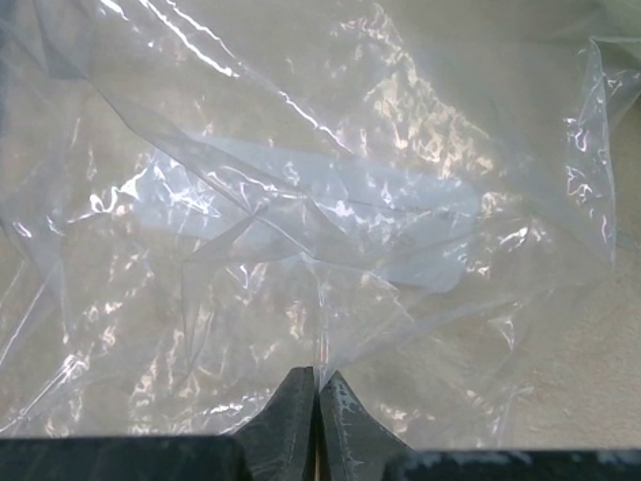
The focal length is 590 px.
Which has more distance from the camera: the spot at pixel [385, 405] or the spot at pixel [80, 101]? spot at pixel [80, 101]
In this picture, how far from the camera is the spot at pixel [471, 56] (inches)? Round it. 9
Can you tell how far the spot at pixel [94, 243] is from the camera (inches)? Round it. 9
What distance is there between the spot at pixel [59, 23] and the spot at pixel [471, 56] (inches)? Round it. 7
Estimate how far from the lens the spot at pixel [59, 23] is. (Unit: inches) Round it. 9
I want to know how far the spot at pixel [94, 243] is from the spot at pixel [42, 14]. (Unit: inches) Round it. 4
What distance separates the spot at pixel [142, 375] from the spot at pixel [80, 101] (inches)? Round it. 4
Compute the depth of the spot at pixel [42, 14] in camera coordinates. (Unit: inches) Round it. 9
